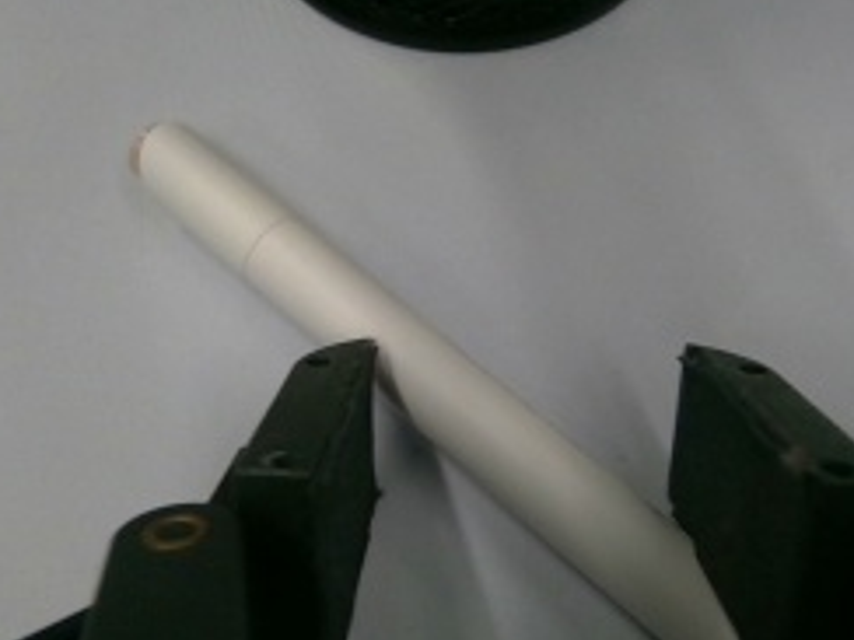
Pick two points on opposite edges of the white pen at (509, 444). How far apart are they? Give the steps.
Physical size ≈ 1.2 cm
Edges: (476, 483), (535, 414)
Size in pixels = √((535 - 476)² + (483 - 414)²) = 91 px
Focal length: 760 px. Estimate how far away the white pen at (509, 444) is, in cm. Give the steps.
Distance from the camera = focal length · physical size / size in pixels = 760 · 1.2 / 91 = 10.0 cm
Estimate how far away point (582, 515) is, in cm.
9.8
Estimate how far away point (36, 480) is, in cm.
10.9
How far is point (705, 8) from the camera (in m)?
0.139
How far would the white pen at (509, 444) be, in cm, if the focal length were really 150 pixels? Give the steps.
Distance from the camera = focal length · physical size / size in pixels = 150 · 1.2 / 91 = 2.0 cm
